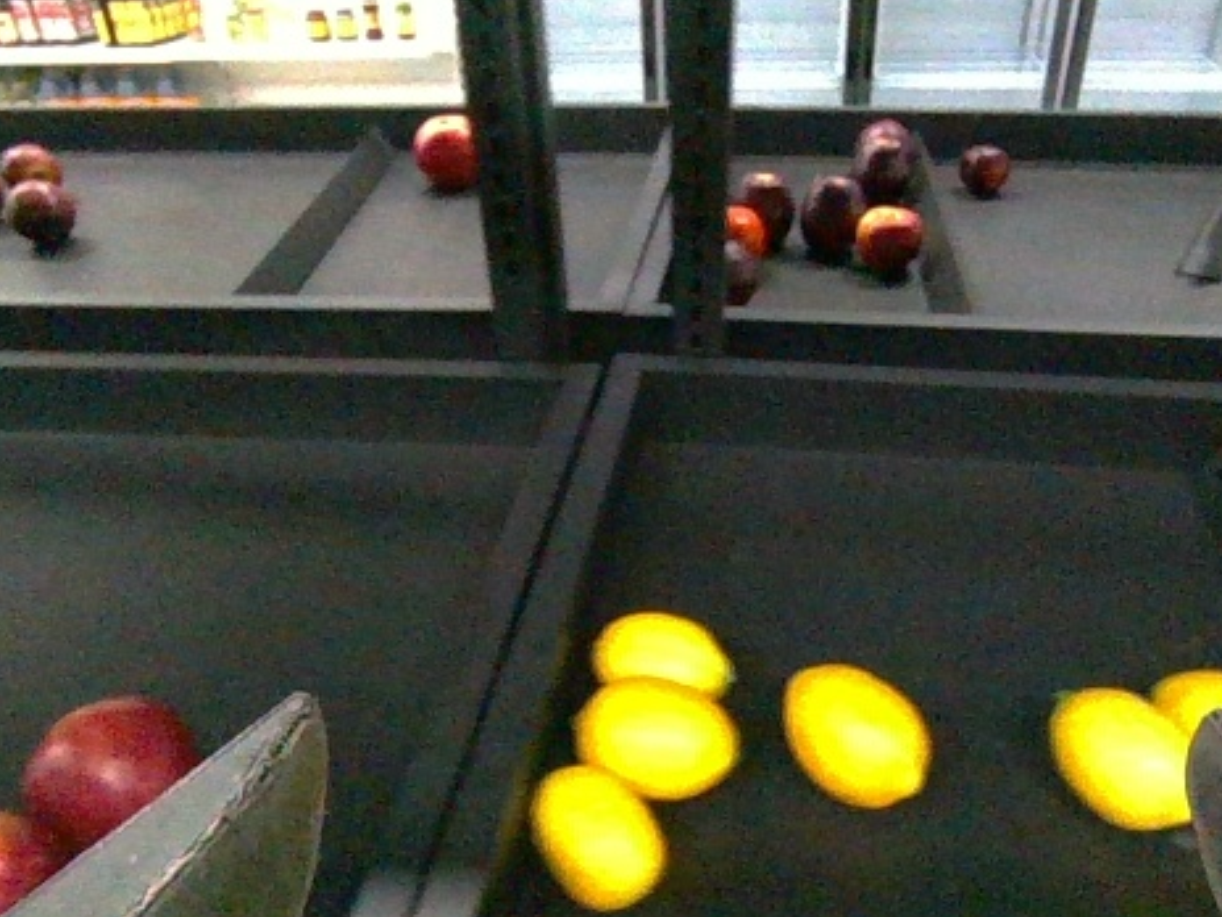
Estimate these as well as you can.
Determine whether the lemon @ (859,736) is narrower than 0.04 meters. Nope.
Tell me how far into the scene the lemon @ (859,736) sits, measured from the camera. ~56.7 centimeters.
